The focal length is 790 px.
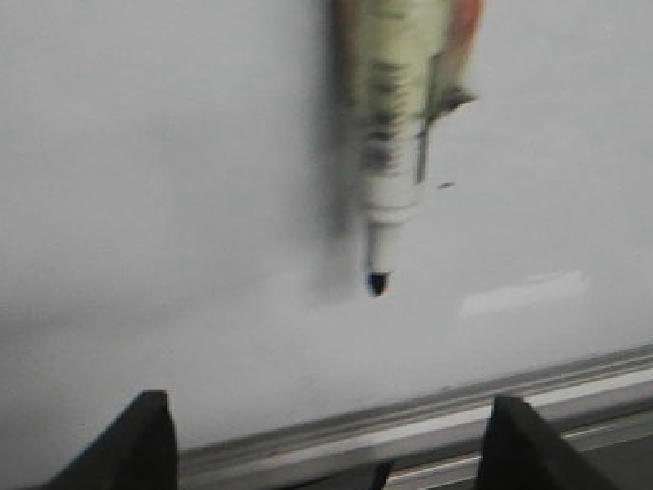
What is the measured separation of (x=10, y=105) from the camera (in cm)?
16.1

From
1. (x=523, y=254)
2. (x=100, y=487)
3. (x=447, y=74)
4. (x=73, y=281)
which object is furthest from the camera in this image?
(x=523, y=254)

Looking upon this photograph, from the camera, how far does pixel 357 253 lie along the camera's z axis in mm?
198

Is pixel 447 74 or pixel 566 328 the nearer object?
pixel 447 74

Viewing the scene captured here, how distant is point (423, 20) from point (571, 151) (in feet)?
0.227

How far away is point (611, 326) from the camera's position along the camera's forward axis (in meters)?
0.232

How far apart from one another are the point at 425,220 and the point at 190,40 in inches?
2.87

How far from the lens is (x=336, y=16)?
0.540 feet

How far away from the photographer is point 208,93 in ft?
0.550

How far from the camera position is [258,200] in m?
0.184

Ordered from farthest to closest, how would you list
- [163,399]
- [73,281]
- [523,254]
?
1. [523,254]
2. [73,281]
3. [163,399]

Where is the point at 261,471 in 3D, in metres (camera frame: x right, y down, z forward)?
(-0.019, 0.065, 0.229)

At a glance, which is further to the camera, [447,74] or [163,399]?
[447,74]

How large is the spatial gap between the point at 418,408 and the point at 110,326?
93mm

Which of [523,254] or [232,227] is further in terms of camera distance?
[523,254]

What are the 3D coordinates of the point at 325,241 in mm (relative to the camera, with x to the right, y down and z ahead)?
(0, -1, 194)

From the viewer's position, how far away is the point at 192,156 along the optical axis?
175 mm

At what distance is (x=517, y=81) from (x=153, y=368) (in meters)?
0.114

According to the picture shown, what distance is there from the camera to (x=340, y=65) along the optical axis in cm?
17.0

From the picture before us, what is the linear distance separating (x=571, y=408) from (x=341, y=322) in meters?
0.081

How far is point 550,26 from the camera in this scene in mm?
176

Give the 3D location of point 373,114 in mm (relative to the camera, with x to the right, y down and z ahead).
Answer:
(9, -25, 153)

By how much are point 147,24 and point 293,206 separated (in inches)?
2.09
